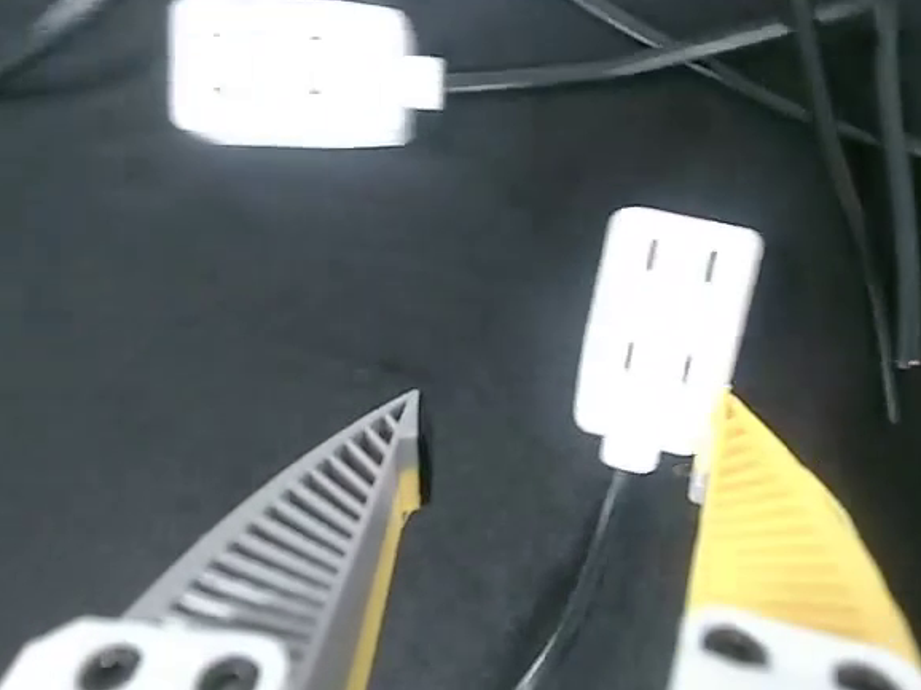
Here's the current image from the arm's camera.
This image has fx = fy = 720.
From the image, estimate how long the white outlet socket really is. Report lengths in millimetres. Answer in a sentence.
Answer:
End to end, the white outlet socket spans about 57 millimetres.
What does the white outlet socket measure across? Report lengths in millimetres. Answer in a sentence.
Answer:
The width of the white outlet socket is 31 millimetres.
